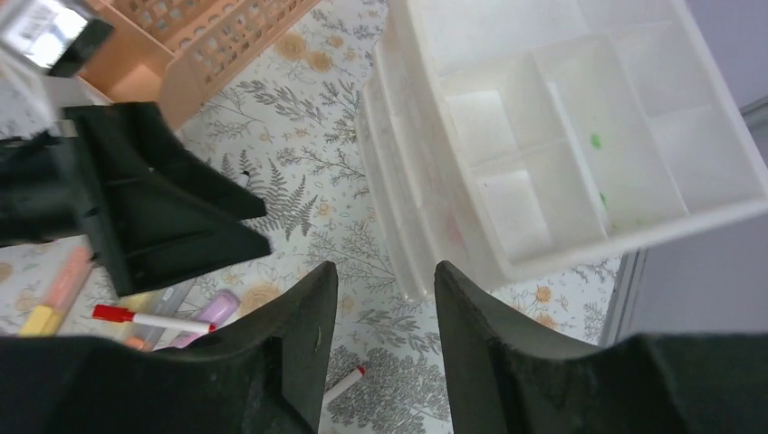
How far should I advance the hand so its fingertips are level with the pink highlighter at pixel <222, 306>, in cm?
9.5cm along the approach axis.

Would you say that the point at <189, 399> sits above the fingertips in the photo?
No.

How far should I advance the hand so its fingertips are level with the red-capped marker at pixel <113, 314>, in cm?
7.6cm along the approach axis.

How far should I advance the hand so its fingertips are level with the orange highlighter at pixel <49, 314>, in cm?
7.6cm along the approach axis.

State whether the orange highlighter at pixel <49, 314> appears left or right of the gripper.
Hmm, left.

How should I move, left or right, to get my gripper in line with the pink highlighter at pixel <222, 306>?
Left!

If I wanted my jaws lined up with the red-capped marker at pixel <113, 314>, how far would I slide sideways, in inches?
Something like 9.6in left.

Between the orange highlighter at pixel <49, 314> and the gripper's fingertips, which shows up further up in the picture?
In the picture, the gripper's fingertips appear further up.

